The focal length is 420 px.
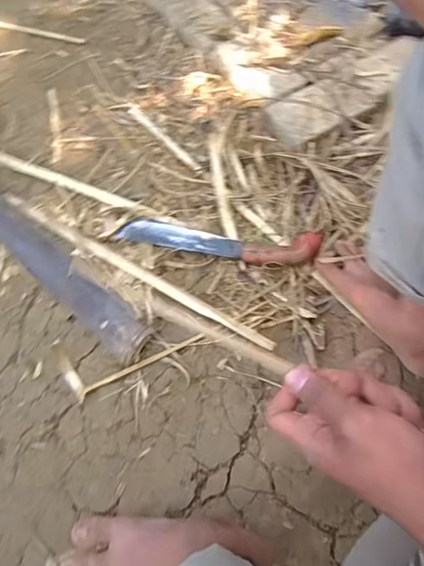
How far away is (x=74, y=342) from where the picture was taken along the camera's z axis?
26.94 inches

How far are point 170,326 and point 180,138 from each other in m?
0.40

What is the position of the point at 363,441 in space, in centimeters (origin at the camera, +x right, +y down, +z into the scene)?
(8.9, 8.7, 25.8)

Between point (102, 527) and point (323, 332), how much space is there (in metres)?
0.41

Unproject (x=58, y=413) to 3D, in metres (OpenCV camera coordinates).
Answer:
(-0.228, 0.183, 0.661)

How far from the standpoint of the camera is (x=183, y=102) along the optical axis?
86.7 cm

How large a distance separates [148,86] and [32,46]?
367 mm

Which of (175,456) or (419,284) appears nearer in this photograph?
(419,284)

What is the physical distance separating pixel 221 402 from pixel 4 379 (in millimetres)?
341

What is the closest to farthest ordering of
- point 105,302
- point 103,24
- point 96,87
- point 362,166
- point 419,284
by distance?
point 419,284
point 105,302
point 362,166
point 96,87
point 103,24

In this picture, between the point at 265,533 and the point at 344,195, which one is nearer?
the point at 265,533

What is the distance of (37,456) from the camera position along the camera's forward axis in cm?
64.5

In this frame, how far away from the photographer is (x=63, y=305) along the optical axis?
2.337 ft

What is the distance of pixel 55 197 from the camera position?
0.80 m

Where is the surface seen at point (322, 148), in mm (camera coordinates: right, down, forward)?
(215, -269, 768)

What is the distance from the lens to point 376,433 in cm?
25.8

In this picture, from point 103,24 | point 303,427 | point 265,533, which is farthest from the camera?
point 103,24

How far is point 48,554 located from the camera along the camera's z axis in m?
0.60

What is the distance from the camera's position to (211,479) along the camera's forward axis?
0.63m

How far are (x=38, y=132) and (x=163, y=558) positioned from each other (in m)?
0.82

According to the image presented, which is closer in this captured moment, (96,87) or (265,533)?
(265,533)

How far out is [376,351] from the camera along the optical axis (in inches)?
26.20

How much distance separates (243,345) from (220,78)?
0.57 meters
